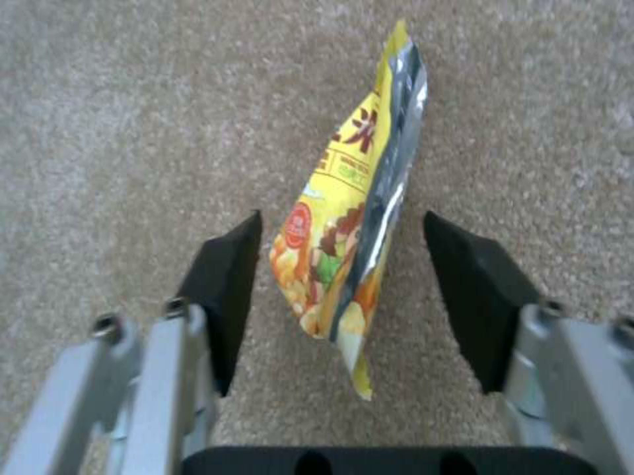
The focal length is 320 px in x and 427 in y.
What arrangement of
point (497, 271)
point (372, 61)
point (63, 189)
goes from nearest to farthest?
point (497, 271)
point (372, 61)
point (63, 189)

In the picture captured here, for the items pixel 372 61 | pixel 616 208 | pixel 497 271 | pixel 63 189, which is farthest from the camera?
pixel 63 189

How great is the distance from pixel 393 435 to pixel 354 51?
14.6 cm

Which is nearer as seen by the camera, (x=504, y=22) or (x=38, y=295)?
(x=504, y=22)

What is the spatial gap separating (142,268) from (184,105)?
82mm

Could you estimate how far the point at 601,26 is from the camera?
0.139 m

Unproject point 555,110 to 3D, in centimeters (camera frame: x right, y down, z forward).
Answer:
(10.4, -4.2, 14.0)

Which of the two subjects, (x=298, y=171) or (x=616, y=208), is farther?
(x=298, y=171)

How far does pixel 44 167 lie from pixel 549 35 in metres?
0.330

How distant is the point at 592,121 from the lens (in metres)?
0.135

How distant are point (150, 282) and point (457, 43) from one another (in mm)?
199

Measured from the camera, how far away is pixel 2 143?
26.2 cm

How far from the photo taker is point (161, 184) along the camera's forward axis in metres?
0.204

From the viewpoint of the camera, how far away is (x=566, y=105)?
0.455 feet

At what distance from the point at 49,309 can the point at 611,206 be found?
32.0 cm

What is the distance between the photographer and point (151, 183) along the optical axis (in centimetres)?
20.6

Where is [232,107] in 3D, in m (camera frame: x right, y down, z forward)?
(-0.052, -0.059, 0.194)

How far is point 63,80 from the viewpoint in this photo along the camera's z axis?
0.818ft

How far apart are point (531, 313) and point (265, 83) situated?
0.533 feet

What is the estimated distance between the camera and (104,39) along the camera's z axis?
0.241m

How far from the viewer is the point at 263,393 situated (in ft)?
0.535

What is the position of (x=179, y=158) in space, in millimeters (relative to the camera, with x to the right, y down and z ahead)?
(-88, -37, 202)
